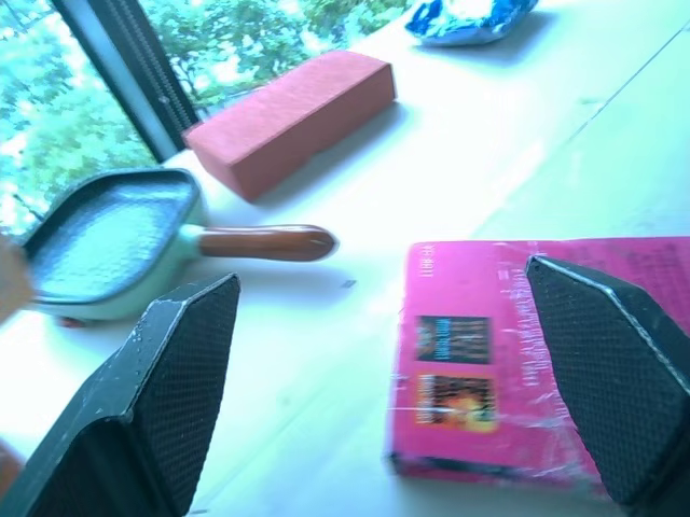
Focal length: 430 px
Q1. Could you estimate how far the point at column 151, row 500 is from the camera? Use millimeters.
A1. Approx. 64 mm.

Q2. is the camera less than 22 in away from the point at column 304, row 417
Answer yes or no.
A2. Yes.

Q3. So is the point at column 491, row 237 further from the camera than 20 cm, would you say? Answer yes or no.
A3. Yes.

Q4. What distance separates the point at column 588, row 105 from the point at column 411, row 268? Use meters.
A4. Approx. 0.281 m.

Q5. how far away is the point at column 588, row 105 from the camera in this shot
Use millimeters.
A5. Approx. 395 mm.

